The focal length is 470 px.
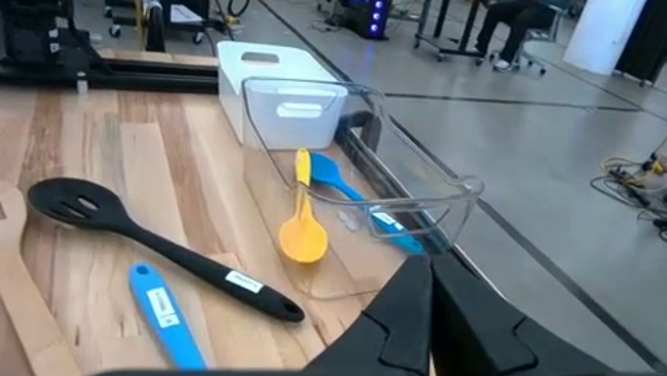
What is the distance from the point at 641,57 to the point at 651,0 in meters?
0.627

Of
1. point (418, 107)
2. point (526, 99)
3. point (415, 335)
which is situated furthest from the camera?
point (526, 99)

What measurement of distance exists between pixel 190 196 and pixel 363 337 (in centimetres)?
46.1

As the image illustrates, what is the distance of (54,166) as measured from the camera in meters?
0.504

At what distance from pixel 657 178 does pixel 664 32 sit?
2.901 metres

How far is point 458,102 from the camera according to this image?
3.871 m

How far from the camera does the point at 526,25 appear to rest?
4643mm

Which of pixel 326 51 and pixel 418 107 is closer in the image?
pixel 418 107

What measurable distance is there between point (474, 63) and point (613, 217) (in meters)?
2.948

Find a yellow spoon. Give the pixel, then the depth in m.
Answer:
[300, 228], 0.461 m

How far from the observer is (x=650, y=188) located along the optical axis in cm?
298.4

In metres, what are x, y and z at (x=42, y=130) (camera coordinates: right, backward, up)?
(-0.319, -0.562, 0.063)

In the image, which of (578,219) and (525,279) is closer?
(525,279)

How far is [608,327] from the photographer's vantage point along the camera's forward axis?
5.797 ft

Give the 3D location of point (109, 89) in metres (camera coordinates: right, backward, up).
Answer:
(-0.305, -0.691, 0.135)

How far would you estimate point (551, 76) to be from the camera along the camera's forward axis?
17.171ft

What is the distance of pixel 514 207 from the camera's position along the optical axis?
98.26 inches

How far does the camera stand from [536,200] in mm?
2611
